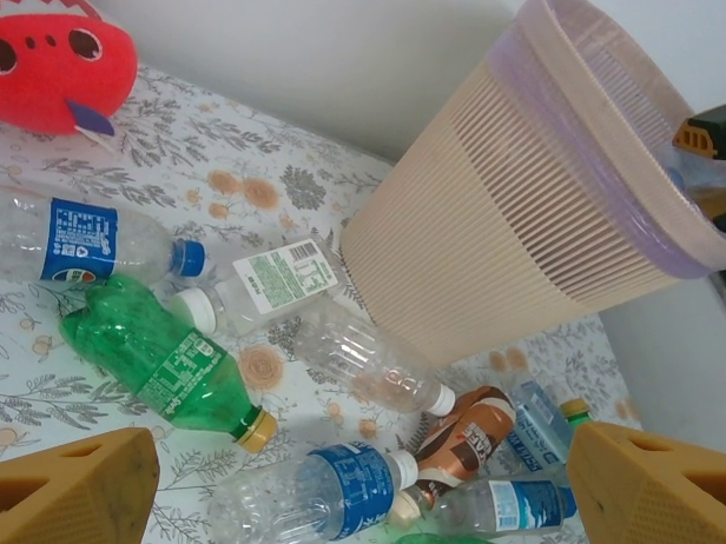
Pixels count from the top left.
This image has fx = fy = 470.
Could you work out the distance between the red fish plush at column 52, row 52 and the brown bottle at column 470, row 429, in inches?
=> Around 18.0 inches, point to point.
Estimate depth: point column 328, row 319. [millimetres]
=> I'd estimate 418 millimetres.
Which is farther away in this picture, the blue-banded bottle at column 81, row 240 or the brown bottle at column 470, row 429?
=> That's the brown bottle.
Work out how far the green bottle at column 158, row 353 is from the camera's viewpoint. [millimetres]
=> About 302 millimetres from the camera.
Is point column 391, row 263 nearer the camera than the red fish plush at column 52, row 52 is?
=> No
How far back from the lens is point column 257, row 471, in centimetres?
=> The camera is 31.3 centimetres from point column 257, row 471.
